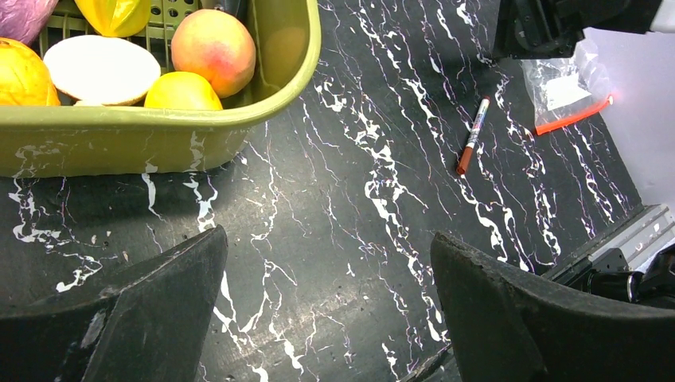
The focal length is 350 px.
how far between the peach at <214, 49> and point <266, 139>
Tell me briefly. Approximately 0.116 m.
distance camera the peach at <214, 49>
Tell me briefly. 0.276 m or so.
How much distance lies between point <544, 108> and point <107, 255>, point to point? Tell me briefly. 0.650 m or so.
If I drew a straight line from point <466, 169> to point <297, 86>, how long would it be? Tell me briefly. roughly 0.340 m
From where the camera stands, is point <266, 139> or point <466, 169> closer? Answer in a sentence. It's point <266, 139>.
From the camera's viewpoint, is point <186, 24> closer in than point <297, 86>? no
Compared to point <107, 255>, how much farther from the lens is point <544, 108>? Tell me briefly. 0.278 m behind.
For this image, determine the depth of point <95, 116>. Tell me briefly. 0.163 m from the camera.
